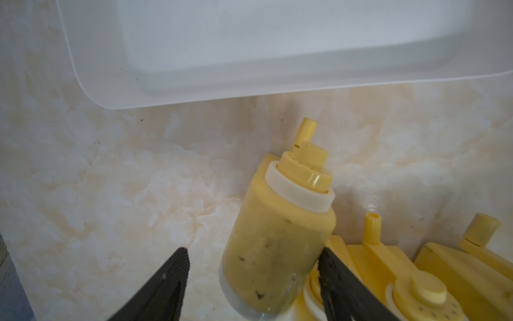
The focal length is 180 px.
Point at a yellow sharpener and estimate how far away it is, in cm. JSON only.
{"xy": [277, 228], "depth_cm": 7.7}
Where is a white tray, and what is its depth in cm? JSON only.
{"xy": [249, 55], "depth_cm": 13.8}
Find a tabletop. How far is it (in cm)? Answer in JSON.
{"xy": [111, 181], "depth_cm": 18.5}
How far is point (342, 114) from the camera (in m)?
0.140
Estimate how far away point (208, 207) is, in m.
0.175
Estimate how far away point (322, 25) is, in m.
0.127
